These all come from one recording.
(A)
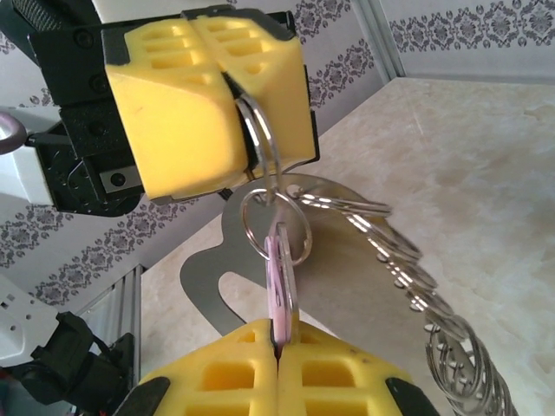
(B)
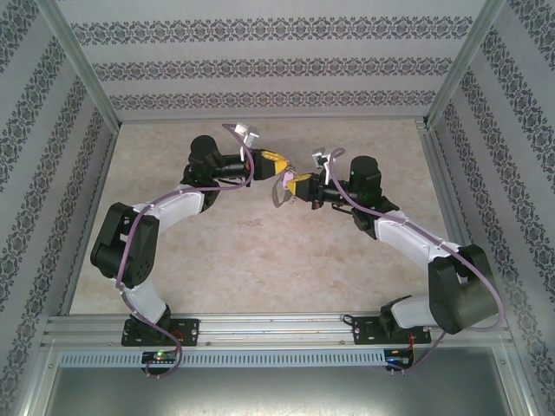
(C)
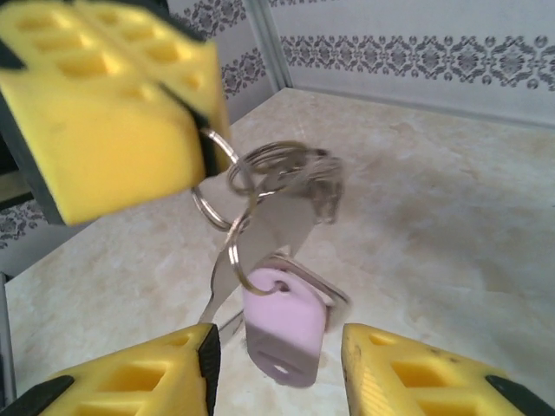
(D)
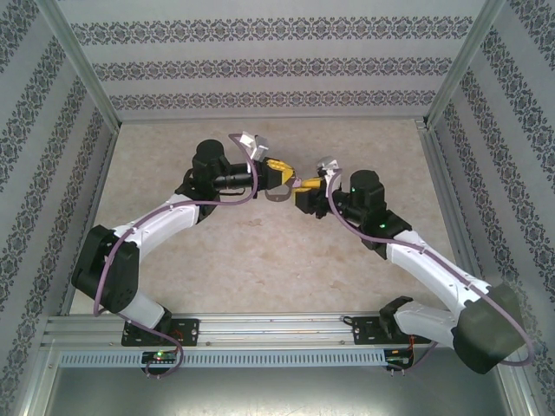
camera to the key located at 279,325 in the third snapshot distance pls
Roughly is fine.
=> 13 cm
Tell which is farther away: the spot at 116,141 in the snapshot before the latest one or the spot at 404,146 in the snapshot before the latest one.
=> The spot at 404,146 in the snapshot before the latest one
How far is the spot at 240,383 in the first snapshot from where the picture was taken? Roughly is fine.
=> 7 cm
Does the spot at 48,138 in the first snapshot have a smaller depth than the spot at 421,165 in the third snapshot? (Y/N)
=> Y
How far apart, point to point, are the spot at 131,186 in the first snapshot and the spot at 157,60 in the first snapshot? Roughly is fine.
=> 8 cm
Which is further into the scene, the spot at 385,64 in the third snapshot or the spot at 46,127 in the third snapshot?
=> The spot at 385,64 in the third snapshot
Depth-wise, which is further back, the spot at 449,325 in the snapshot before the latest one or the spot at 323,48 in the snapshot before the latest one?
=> The spot at 323,48 in the snapshot before the latest one
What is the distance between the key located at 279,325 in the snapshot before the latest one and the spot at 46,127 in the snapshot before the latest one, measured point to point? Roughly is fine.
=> 10 cm
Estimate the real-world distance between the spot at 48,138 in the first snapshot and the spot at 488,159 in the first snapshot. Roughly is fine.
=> 47 cm
